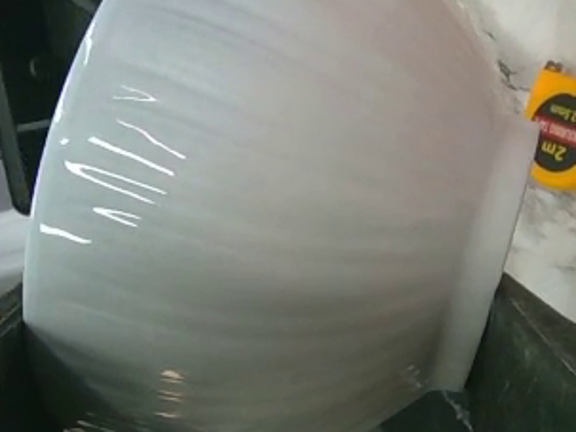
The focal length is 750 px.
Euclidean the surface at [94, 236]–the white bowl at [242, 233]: 0.020 m
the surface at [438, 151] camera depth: 0.109 m
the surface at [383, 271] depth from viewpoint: 0.107 m
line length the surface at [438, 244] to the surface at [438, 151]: 0.014 m
